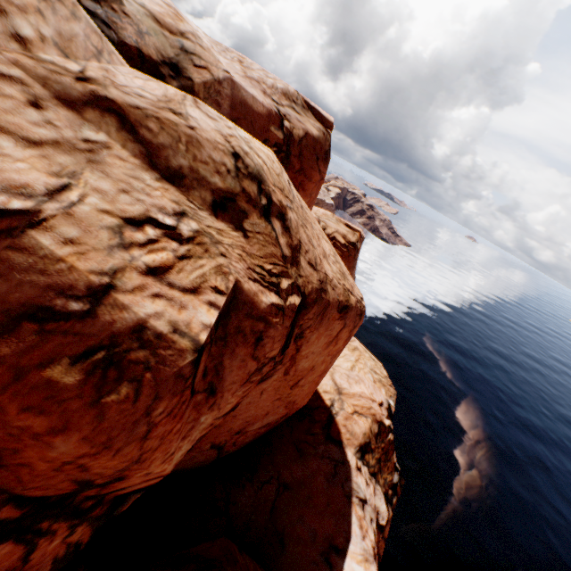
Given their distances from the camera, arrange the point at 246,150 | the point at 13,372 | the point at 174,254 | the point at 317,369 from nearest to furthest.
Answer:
1. the point at 13,372
2. the point at 174,254
3. the point at 246,150
4. the point at 317,369

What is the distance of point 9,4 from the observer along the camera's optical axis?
15.4ft

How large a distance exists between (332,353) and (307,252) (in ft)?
20.4

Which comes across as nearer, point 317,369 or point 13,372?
point 13,372

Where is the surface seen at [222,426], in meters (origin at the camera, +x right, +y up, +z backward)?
(-2.33, -5.20, -10.57)

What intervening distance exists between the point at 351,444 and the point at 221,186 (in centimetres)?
1522

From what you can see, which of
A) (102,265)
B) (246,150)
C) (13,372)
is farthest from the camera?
(246,150)

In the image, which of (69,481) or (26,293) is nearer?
(26,293)

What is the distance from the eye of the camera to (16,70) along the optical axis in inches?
177

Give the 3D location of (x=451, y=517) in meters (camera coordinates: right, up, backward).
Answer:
(18.78, -26.13, -32.22)

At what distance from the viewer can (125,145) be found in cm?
547

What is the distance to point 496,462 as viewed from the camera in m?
42.8

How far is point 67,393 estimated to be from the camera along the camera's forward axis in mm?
3555

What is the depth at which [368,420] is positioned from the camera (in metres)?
16.7

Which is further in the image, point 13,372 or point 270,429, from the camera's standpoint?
point 270,429

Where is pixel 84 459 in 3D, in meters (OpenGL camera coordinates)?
(-2.75, -2.38, -3.90)

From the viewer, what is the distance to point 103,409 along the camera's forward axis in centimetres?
373

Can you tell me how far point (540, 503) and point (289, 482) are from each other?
48.7 metres

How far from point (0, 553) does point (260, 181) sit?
8.64m

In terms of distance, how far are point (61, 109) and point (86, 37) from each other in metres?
2.35

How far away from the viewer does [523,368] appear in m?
77.4

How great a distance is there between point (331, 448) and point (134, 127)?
16.4m

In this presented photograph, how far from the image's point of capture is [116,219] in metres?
4.53
